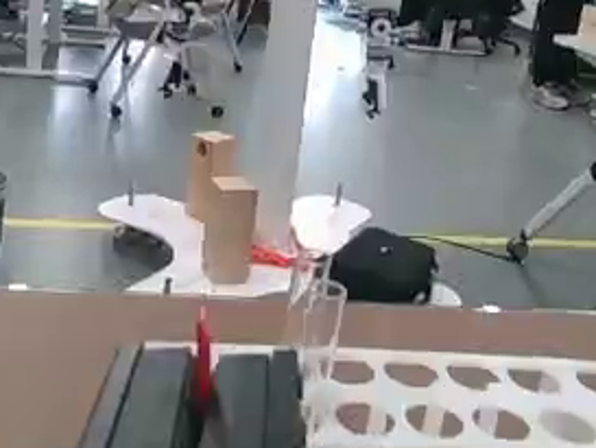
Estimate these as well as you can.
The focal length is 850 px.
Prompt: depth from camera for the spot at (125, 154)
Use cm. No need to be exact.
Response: ~337 cm

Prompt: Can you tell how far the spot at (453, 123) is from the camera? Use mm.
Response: ~4507 mm

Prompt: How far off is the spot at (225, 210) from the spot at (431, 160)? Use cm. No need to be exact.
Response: ~194 cm

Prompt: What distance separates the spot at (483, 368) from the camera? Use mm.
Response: ~393 mm

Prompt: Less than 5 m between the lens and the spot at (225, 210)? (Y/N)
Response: Y

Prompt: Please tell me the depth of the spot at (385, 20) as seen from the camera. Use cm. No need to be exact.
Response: ~219 cm

